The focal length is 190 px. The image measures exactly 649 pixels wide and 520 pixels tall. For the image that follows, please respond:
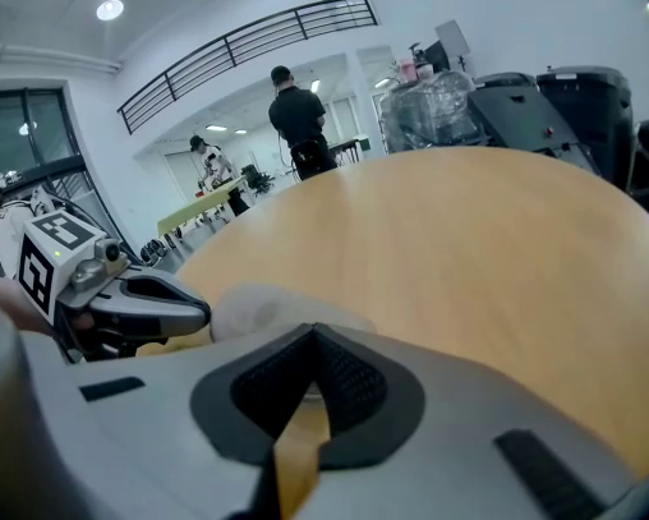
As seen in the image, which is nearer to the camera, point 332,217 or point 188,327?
point 188,327

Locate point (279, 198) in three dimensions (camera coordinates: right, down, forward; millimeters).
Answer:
(-160, -215, 643)

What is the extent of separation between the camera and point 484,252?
0.615ft

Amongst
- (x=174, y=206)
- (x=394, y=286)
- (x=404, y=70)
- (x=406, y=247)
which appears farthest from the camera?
(x=174, y=206)

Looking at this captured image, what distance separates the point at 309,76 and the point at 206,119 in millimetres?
2712

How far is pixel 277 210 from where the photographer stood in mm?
527

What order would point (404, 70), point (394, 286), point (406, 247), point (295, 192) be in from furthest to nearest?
point (404, 70)
point (295, 192)
point (406, 247)
point (394, 286)

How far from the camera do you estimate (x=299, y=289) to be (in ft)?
0.783

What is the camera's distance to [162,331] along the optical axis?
129 millimetres

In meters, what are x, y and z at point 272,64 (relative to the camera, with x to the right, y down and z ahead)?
(-0.945, -3.659, 2.471)

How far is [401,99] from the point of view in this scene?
3.060 feet

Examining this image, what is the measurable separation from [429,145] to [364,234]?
1140 mm

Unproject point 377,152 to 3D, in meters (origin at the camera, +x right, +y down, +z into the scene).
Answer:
(1.164, -2.260, 3.665)

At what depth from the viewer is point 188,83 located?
7.970 ft

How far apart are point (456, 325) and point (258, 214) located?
0.560 m

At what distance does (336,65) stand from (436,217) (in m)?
4.885

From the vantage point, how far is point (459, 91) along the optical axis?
2.438 ft

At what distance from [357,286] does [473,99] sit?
33.55 inches

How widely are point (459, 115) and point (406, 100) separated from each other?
33.5cm

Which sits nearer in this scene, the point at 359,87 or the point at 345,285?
the point at 345,285

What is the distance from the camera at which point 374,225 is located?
304 millimetres

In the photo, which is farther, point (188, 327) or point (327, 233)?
point (327, 233)

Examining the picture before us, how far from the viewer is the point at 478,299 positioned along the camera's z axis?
15.1 cm
